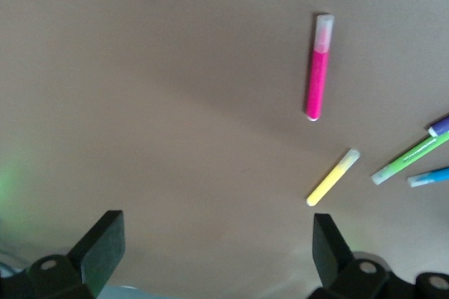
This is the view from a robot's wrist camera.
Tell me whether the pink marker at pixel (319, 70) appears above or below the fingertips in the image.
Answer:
The pink marker at pixel (319, 70) appears above the fingertips in the image.
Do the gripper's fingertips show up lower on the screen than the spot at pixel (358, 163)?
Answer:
Yes.
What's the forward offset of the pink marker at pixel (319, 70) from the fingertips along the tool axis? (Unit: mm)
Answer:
Close to 183 millimeters.
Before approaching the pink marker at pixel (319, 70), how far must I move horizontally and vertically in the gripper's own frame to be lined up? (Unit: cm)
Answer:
You'd move 9.5 centimeters to the right and 8.9 centimeters up.
